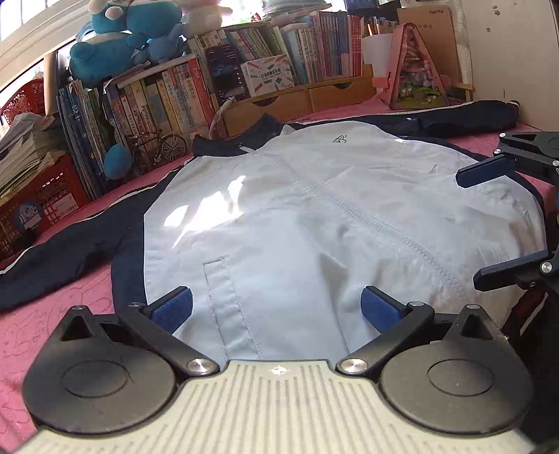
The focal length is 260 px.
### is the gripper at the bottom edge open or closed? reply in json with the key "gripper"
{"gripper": "open"}

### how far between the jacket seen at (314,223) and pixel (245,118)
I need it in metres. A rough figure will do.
0.48 metres

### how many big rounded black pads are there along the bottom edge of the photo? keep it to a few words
two pads

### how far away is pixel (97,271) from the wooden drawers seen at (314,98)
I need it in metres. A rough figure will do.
0.64 metres

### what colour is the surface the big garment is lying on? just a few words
pink

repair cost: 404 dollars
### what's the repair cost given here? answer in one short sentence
the repair cost is 404 dollars.

